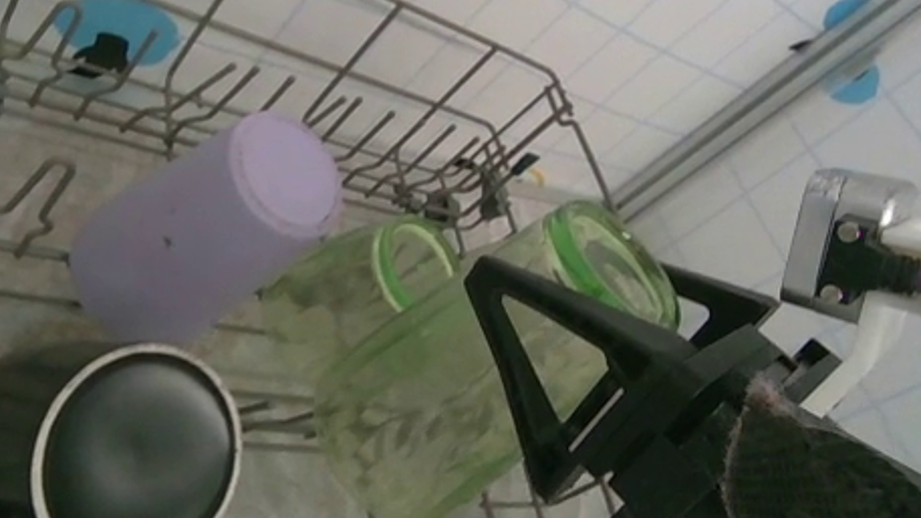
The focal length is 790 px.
Prompt: If a horizontal line swept down the image from its top edge, which would it touch first, the black mug at column 132, row 460 or the upturned lavender cup at column 206, row 224?
Response: the upturned lavender cup

Prompt: If the camera swivels sideways, in which direction, left or right, is the upturned lavender cup at column 206, row 224 lost before it is ever centred?
Response: right

Prompt: Is the black mug at column 132, row 460 closer to the image's right edge than to its left edge?
Response: no

